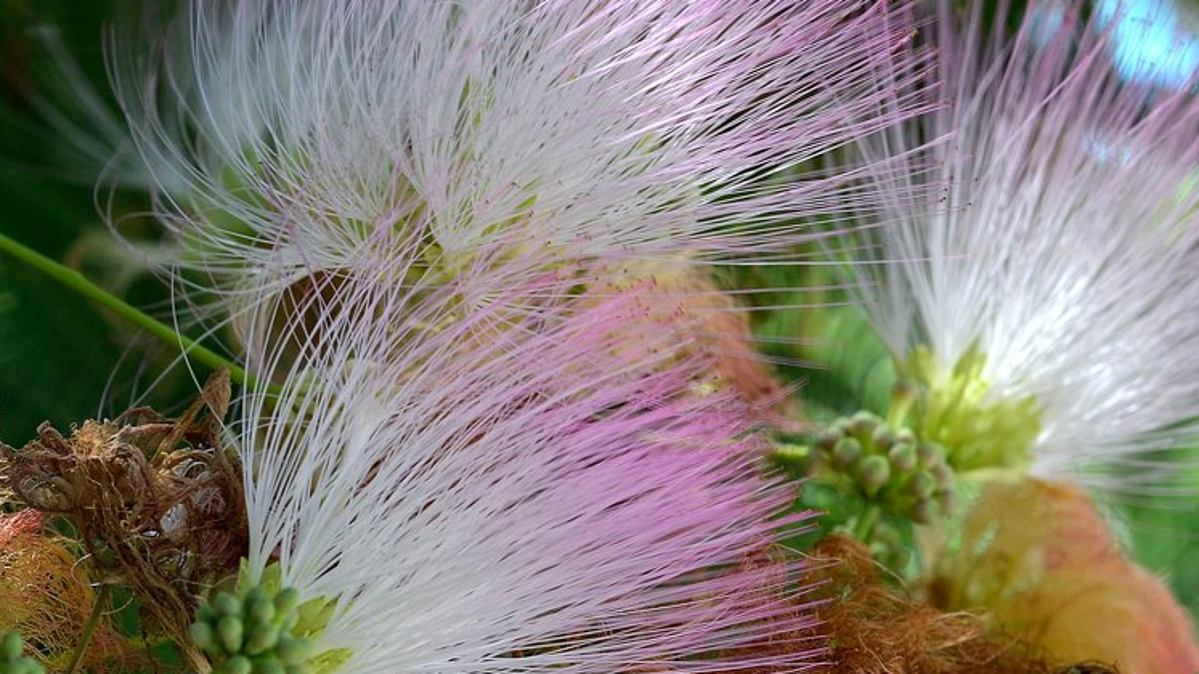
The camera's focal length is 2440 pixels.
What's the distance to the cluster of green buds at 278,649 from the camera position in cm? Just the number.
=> 15.2
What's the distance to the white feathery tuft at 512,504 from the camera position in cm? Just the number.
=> 16.0
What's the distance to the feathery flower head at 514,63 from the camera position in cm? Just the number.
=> 17.1
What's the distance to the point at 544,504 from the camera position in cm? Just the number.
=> 15.9
